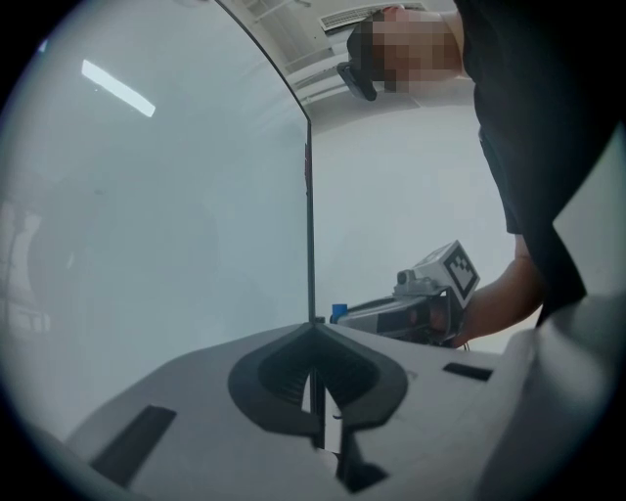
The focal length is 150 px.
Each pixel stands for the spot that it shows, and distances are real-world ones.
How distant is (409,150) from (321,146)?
0.733 meters

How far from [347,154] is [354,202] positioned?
1.524 ft

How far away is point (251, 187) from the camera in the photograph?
161mm

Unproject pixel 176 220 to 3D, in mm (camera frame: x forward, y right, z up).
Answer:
(85, -100, 21)

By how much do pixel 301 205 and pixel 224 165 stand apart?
164 mm

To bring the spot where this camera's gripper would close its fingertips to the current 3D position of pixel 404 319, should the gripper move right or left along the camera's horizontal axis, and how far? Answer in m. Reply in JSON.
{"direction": "right", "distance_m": 0.086}

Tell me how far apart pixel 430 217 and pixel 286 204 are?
80.4cm

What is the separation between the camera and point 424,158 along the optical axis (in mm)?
734

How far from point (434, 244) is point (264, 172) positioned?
0.812 meters

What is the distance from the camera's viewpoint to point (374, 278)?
71.2 cm

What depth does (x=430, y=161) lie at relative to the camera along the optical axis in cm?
71.2

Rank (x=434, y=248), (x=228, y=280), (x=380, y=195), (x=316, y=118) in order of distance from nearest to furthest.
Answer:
1. (x=228, y=280)
2. (x=434, y=248)
3. (x=380, y=195)
4. (x=316, y=118)

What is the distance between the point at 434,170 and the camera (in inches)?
27.20

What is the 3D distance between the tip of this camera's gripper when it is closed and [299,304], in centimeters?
11.9

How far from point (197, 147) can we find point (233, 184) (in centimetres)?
5.1

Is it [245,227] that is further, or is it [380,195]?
[380,195]

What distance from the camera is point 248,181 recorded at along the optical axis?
15.7 cm

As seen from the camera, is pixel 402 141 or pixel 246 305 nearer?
pixel 246 305

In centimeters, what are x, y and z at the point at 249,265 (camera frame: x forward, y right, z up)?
(14.7, -6.5, -1.7)

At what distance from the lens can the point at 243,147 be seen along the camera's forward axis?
14.9 centimetres

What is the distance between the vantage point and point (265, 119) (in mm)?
192

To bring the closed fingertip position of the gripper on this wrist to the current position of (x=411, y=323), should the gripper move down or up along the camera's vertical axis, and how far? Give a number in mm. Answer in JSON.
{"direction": "down", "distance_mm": 24}

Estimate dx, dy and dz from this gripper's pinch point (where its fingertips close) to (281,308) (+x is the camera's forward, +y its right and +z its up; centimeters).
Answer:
(7.1, -4.8, -2.3)

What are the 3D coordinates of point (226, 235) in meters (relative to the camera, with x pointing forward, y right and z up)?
(0.125, -0.080, 0.013)

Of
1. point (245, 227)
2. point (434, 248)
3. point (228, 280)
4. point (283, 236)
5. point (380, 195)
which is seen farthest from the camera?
point (380, 195)

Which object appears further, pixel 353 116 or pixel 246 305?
pixel 353 116

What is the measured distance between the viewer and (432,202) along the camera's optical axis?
0.665 metres
